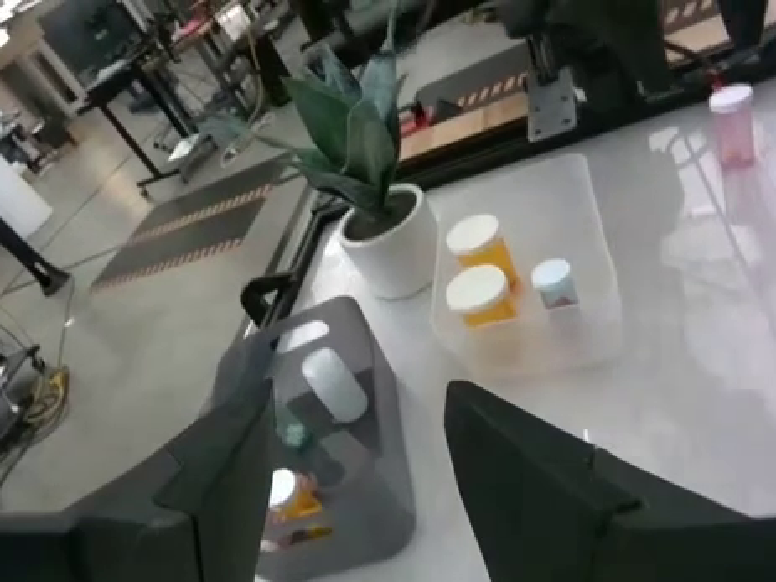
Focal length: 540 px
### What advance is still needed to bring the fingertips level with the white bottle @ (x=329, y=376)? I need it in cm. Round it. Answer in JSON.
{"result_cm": 29}

